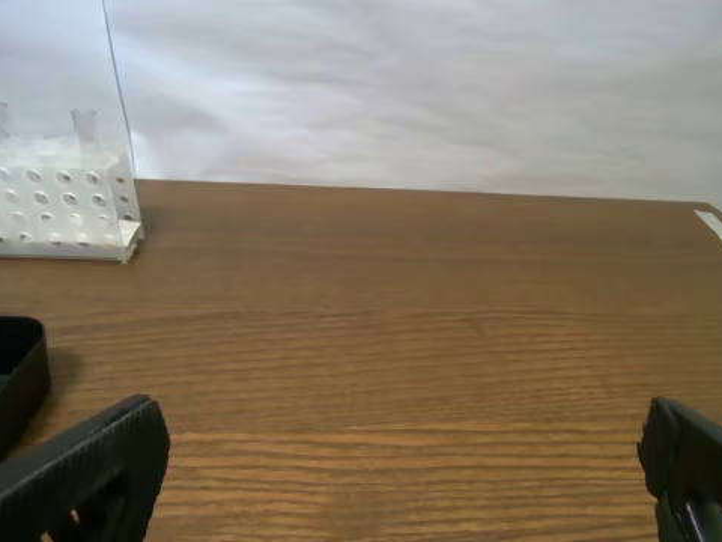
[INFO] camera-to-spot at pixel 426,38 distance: 54.1cm
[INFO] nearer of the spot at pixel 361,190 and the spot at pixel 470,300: The spot at pixel 470,300
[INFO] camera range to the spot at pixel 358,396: 33.6cm
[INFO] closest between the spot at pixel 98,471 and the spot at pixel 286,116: The spot at pixel 98,471
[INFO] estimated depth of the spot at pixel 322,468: 28.8cm
